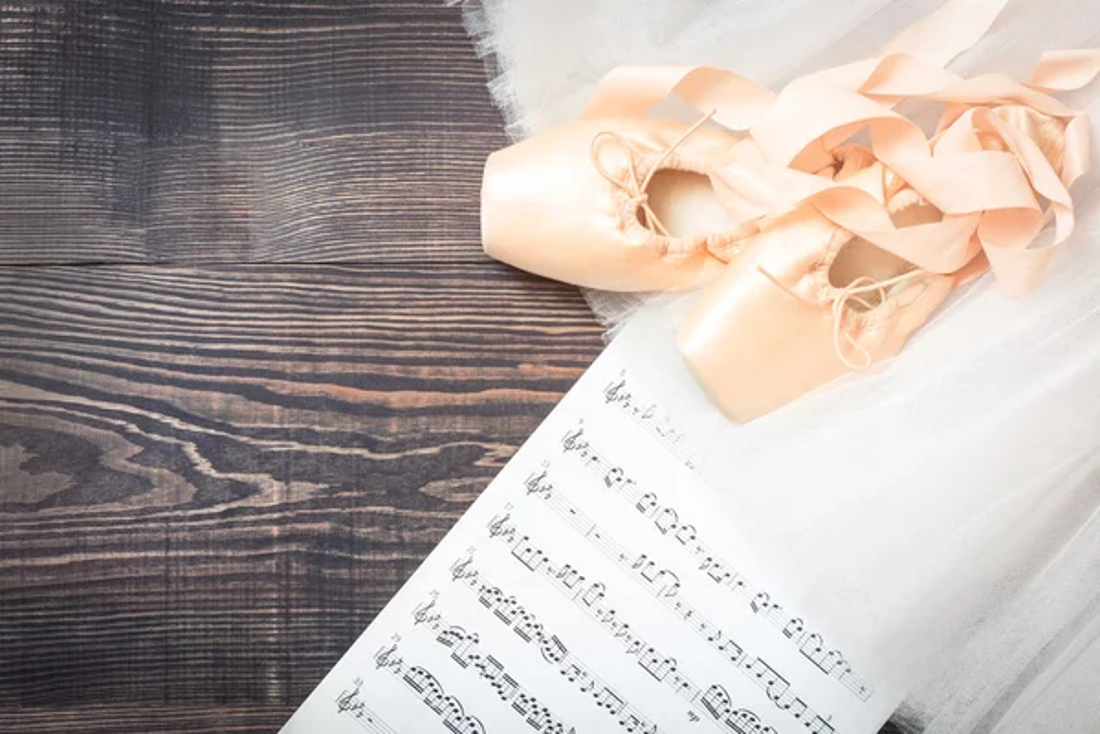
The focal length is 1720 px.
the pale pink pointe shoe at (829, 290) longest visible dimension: 224 millimetres
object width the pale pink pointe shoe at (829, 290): 89 millimetres
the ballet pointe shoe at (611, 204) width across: 89 millimetres
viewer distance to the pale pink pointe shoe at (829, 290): 862 millimetres
